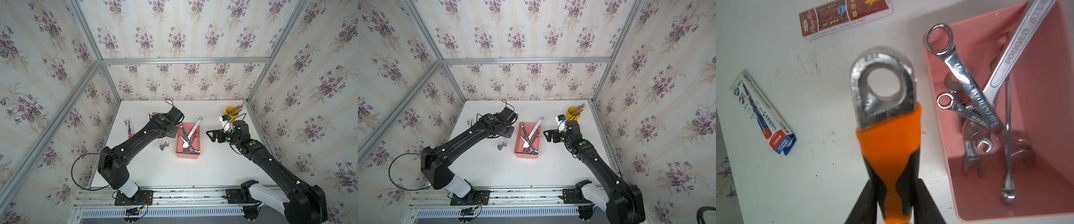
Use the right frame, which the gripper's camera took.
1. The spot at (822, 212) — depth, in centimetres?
30.9 centimetres
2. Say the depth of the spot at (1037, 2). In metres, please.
0.144 metres
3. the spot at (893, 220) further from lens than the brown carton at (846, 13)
no
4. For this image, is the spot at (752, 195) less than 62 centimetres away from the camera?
yes
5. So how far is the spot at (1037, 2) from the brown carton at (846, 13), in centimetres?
28.7 centimetres
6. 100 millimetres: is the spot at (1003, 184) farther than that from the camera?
yes
